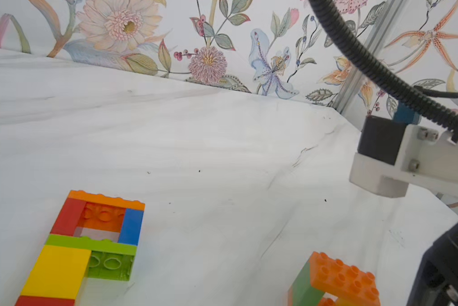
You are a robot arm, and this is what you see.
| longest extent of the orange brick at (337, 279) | 65 millimeters |
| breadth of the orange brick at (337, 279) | 31 millimeters |
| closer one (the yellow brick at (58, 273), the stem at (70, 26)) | the yellow brick |
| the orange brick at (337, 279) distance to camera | 261 millimeters |
